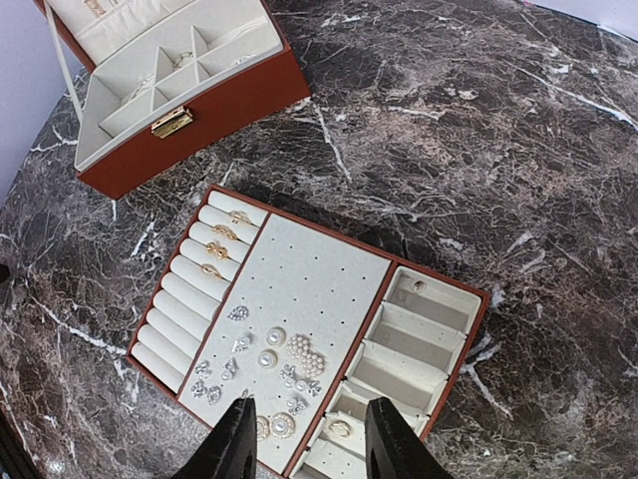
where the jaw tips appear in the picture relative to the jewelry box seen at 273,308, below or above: Below.
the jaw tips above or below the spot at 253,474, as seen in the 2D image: Above.
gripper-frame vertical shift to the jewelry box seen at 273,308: Down 0.042m.
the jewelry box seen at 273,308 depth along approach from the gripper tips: 0.109m.
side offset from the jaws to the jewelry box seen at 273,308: Left 0.023m.
